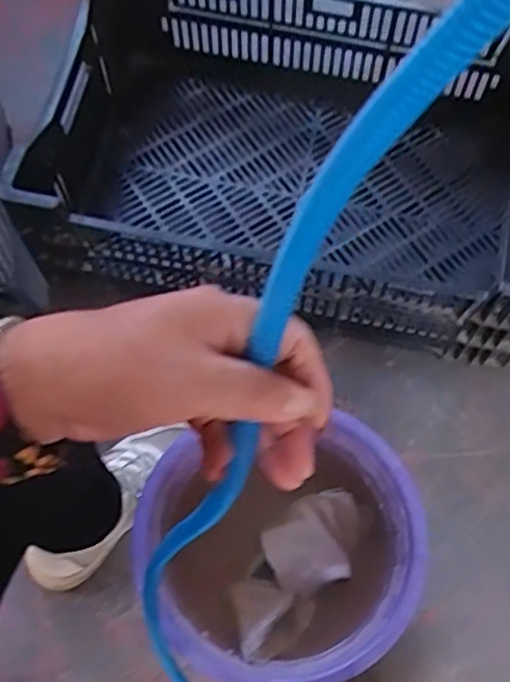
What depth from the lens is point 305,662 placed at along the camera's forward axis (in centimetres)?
63.2

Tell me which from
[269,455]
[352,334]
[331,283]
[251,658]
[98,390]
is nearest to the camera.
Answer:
[98,390]

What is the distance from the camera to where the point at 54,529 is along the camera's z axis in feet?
2.166

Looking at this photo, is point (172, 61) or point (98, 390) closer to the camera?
point (98, 390)

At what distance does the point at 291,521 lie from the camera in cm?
73.2

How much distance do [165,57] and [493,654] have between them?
887mm

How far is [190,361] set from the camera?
26.3 cm

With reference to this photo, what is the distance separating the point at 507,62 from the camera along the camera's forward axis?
913 millimetres

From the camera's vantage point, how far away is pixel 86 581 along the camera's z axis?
748 mm

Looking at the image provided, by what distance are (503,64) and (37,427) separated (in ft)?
2.820

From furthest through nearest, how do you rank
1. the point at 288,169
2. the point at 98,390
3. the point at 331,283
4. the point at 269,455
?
the point at 288,169 > the point at 331,283 > the point at 269,455 > the point at 98,390

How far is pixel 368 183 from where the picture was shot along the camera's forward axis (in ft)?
3.151

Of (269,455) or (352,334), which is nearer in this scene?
(269,455)

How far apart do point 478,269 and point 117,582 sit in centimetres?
61.6

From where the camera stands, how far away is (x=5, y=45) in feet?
3.713

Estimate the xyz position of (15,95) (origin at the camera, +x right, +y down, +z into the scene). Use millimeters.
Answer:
(-391, -395, 1171)

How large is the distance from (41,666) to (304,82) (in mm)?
829

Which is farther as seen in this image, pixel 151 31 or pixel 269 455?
pixel 151 31

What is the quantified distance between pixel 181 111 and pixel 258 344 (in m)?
0.813

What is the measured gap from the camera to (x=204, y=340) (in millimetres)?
269

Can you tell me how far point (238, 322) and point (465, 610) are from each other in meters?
0.597

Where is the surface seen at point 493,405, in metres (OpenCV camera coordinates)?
(0.300, 0.082, 0.832)

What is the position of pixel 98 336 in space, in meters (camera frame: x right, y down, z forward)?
(-0.060, -0.001, 0.264)
